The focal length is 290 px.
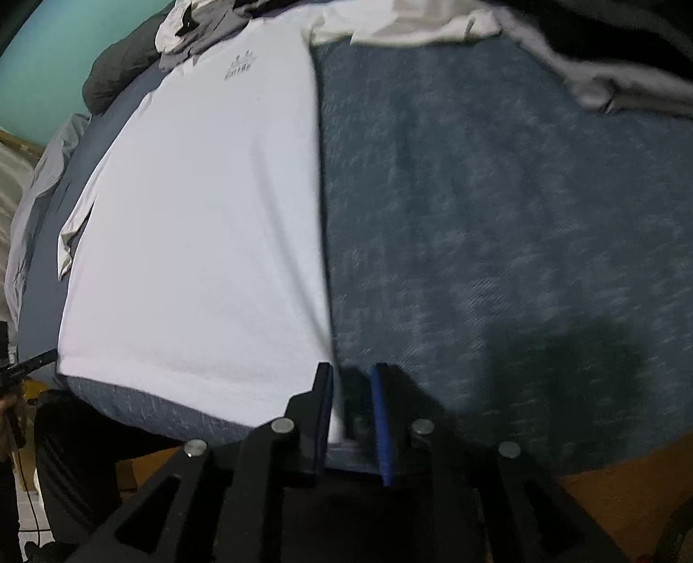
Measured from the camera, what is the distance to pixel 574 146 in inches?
4.12

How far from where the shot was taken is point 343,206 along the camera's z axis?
14.8 cm

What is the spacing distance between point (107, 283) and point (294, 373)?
27.1 centimetres

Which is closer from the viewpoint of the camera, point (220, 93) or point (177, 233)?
point (177, 233)

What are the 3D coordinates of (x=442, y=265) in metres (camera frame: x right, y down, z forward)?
(0.041, -0.007, 0.116)

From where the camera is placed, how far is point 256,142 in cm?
20.3

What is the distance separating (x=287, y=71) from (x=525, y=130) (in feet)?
0.802

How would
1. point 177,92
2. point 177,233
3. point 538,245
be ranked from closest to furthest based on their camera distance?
point 538,245
point 177,233
point 177,92

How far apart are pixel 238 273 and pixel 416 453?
13.9cm

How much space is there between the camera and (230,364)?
5.89 inches

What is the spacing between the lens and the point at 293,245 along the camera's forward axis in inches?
6.09

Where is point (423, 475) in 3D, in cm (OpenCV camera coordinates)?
(2.0, 5.0, 6.0)

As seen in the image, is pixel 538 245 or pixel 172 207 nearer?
pixel 538 245

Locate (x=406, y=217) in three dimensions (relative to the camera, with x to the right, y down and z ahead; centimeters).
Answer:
(2.8, -3.0, 12.8)

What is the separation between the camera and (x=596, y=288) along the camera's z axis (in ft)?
0.280

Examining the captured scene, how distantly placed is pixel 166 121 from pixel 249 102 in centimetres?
20.1

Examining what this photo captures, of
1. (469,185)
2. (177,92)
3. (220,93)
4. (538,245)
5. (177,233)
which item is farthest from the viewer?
(177,92)

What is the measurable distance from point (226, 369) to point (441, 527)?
0.141m

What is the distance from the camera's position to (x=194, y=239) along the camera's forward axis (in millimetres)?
193

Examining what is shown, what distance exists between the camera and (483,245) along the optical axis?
0.110 metres

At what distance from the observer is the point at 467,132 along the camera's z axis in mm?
132

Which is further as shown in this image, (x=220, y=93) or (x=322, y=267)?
(x=220, y=93)

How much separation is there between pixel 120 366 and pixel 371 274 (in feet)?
0.756
